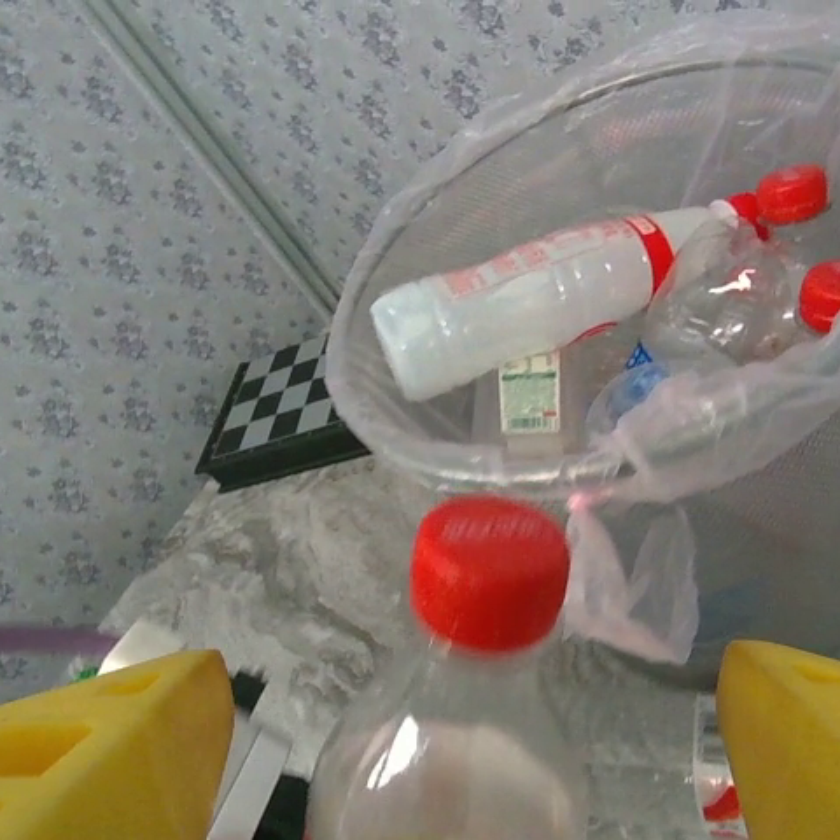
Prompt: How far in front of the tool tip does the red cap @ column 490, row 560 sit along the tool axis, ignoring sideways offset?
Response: The red cap @ column 490, row 560: 31 mm.

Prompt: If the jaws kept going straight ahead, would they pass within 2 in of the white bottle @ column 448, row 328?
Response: yep

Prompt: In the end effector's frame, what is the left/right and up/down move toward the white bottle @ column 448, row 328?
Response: Shift 9 mm left and 23 mm down.

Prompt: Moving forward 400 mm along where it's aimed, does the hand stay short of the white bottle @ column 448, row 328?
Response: nope

